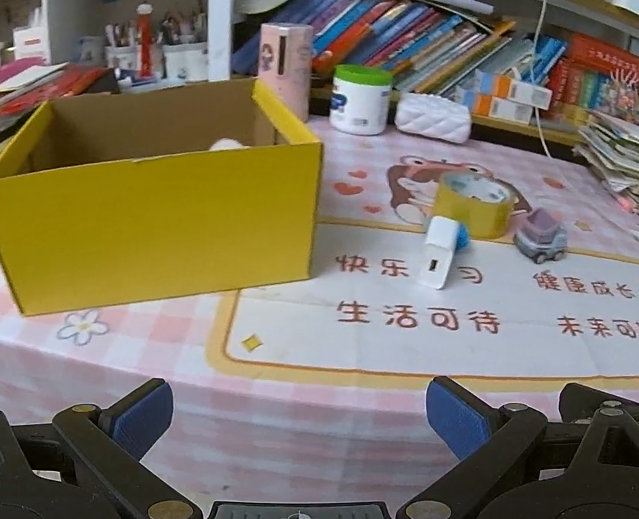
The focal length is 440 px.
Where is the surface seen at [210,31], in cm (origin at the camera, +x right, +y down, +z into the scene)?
(-18.5, -39.9, 67.8)

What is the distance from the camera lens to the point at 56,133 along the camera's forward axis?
0.405 metres

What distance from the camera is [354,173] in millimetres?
554

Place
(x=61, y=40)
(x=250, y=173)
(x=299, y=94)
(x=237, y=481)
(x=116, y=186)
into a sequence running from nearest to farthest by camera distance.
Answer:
(x=116, y=186), (x=250, y=173), (x=237, y=481), (x=299, y=94), (x=61, y=40)

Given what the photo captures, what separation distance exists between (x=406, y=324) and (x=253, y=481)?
175 mm

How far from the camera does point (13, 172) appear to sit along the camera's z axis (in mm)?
281

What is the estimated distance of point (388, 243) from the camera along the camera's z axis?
42.6 centimetres

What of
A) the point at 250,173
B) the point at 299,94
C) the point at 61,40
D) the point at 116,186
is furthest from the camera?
the point at 61,40

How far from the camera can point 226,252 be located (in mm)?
321

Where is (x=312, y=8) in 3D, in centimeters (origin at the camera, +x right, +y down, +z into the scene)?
(-1.0, -46.9, 72.7)

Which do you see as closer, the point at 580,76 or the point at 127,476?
the point at 127,476

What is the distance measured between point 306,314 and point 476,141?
0.565 meters

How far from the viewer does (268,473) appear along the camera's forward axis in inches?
12.09

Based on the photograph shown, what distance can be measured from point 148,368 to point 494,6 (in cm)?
88.5

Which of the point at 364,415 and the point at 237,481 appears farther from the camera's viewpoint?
the point at 237,481

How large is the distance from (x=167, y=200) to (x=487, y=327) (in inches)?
10.34

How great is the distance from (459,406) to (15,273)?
1.001ft

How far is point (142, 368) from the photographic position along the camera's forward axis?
0.270 meters

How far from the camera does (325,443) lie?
28.3 cm

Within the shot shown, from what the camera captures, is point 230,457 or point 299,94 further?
point 299,94

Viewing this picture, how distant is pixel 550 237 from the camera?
41.5cm

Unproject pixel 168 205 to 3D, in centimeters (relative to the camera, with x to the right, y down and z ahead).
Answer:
(-10.1, -3.7, 28.3)

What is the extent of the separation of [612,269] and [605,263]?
1.3cm
